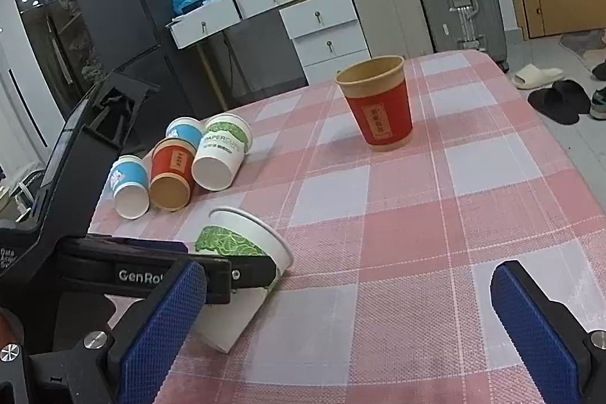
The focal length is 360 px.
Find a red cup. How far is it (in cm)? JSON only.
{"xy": [375, 91], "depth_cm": 33.7}
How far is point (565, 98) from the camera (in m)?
1.17
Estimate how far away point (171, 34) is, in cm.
180.8
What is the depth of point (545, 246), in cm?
20.7
